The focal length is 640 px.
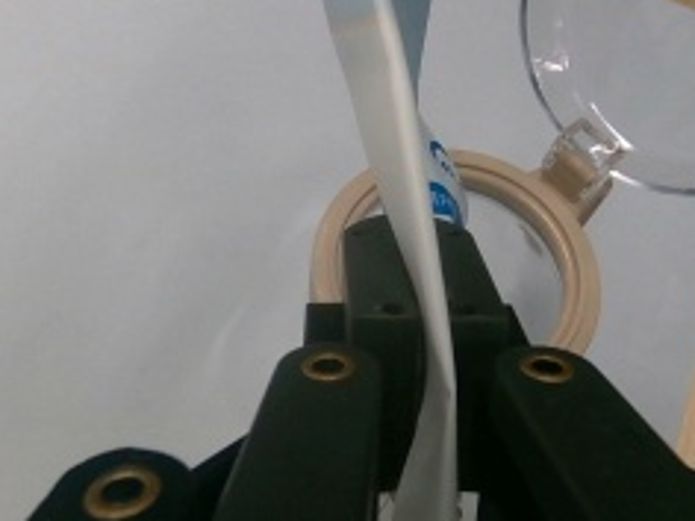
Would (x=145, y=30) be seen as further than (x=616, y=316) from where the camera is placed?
Yes

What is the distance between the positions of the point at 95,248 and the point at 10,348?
0.052 metres

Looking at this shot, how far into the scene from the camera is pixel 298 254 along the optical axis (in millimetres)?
278

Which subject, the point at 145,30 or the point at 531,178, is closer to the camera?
the point at 531,178

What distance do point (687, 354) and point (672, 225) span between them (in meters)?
0.065

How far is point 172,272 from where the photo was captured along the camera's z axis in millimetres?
271

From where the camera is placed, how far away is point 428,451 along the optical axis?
0.285ft

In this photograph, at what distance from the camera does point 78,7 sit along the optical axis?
1.099ft

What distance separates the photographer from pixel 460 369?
8.8 centimetres

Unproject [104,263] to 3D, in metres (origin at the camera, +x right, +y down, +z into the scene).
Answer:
(-0.102, 0.001, 0.272)

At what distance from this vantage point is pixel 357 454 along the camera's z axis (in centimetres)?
6.3

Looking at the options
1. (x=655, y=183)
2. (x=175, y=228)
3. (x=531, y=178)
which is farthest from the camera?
(x=175, y=228)

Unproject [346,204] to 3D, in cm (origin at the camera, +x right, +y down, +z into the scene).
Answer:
(0.0, -1.6, 18.2)

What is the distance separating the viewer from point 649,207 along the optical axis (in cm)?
30.3

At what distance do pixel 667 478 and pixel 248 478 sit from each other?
0.130 feet

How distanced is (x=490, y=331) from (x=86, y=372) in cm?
20.6

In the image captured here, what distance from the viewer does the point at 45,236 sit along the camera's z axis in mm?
276

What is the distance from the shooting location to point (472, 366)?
8.8cm

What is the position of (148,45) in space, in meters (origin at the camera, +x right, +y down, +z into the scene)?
(-0.099, -0.107, 0.326)

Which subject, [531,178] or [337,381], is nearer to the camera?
[337,381]

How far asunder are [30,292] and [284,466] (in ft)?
0.780

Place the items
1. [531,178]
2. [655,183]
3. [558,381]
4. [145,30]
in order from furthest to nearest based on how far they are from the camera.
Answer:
[145,30] → [531,178] → [655,183] → [558,381]
